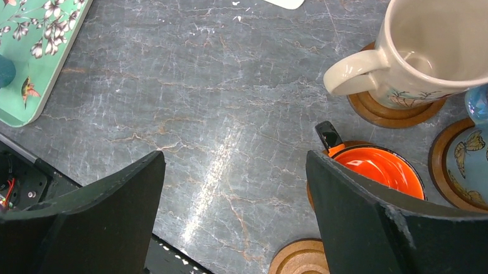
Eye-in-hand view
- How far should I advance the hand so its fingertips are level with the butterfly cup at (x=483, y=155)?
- 3.9 cm
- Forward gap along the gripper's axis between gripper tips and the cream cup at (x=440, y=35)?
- 15.1 cm
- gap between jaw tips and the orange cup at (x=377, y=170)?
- 15.7 cm
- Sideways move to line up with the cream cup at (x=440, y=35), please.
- right: 19.8 cm
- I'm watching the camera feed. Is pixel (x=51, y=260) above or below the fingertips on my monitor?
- below
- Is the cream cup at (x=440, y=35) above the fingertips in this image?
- yes
